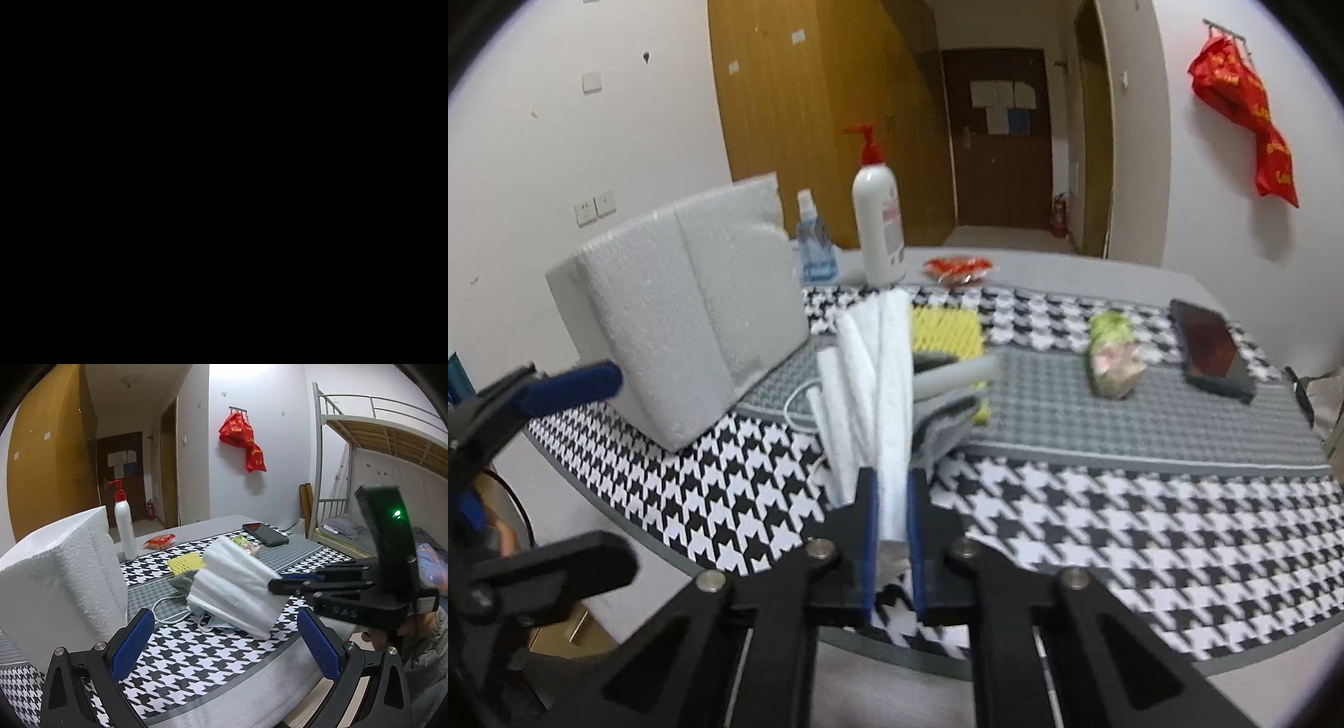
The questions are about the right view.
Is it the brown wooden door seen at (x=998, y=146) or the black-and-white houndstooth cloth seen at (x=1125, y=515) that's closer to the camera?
the black-and-white houndstooth cloth
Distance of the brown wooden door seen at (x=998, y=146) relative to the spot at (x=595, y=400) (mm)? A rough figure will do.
3918mm
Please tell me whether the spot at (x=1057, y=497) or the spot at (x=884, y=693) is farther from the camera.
the spot at (x=1057, y=497)
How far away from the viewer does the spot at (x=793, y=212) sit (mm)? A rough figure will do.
1504mm
